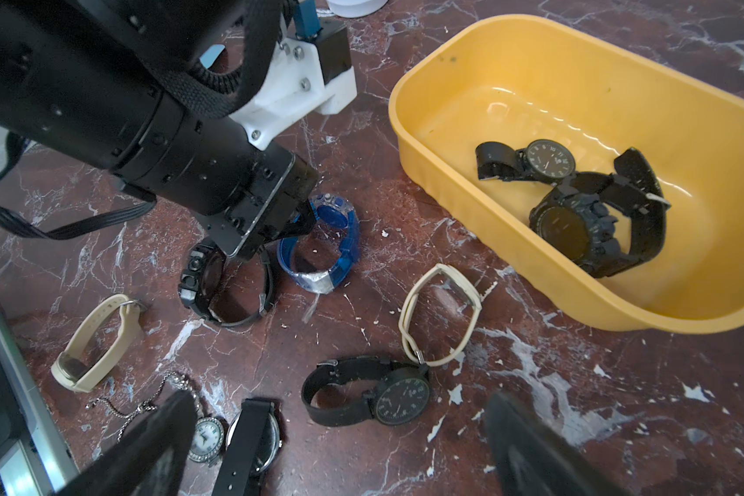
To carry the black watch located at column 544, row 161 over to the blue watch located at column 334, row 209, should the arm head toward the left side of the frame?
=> Yes
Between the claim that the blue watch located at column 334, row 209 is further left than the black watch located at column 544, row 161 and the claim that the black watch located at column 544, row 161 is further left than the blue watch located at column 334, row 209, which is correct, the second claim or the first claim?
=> The first claim
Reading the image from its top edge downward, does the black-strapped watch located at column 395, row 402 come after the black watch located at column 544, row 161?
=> Yes
